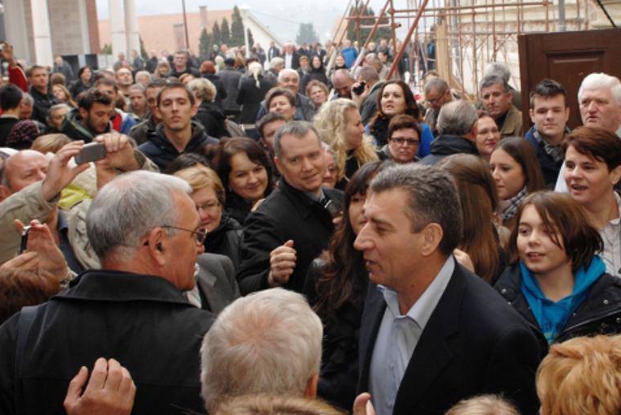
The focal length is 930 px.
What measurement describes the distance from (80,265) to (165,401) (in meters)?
2.19

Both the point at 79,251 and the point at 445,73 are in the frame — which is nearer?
the point at 79,251

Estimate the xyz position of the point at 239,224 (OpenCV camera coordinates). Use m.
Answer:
(-0.41, 0.10, 5.45)

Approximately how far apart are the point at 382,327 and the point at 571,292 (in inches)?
32.3

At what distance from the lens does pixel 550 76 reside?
8901mm

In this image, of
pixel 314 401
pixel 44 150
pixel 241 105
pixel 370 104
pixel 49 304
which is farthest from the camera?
pixel 241 105

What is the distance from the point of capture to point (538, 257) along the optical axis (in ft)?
12.1

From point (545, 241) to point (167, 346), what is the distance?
1638 millimetres

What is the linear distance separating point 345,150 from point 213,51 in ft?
96.5

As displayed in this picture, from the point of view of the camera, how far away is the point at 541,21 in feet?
43.0

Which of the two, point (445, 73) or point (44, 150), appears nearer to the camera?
point (44, 150)

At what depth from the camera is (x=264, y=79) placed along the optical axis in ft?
44.1

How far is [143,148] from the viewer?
23.3 feet

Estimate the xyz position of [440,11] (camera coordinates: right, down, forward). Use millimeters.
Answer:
(1811, -2717, 12854)

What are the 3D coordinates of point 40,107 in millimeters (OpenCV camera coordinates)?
(-3523, -1306, 12229)

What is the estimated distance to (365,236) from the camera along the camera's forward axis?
328 cm

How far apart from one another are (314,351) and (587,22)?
972 cm

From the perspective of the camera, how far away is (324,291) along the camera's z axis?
3915mm

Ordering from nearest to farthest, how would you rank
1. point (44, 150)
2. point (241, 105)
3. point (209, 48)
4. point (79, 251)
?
point (79, 251)
point (44, 150)
point (241, 105)
point (209, 48)

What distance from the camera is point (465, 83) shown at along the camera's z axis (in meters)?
20.4

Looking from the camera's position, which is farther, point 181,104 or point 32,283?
point 181,104

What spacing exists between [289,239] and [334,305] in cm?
102

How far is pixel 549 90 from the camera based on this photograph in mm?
6242
